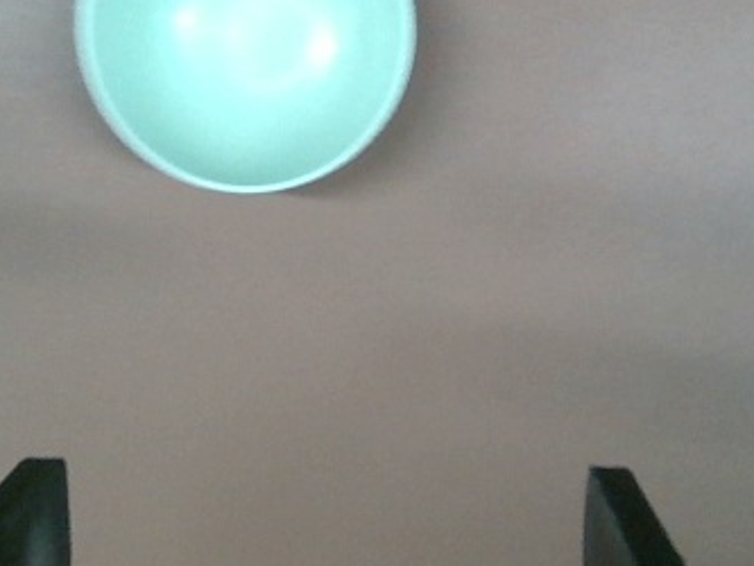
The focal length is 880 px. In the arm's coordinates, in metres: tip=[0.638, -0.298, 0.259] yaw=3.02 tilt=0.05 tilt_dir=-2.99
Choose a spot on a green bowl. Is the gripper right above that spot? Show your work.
Green bowl: at (243, 12)
Going straight down, the gripper lands at: (334, 270)
Offset right in the picture ~ -0.039 m
Offset up in the picture ~ 0.122 m
Picture right, in the arm's axes = (cos(yaw), sin(yaw)) = (cos(3.02), sin(3.02)) = (-0.993, 0.121)
Picture up, in the arm's axes = (-sin(yaw), cos(yaw)) = (-0.121, -0.993)
Move = offset right * picture right + offset up * picture up = -0.039 * (-0.993, 0.121) + 0.122 * (-0.121, -0.993) = (0.024, -0.126) m
New position = tip + move = (0.638, -0.298) + (0.024, -0.126) = (0.662, -0.424) m
Length of the move = sqrt(0.024**2 + (-0.126)**2) = 0.128 m
Lined up (within 0.02 m)? 0.128 >= 0.02, so no
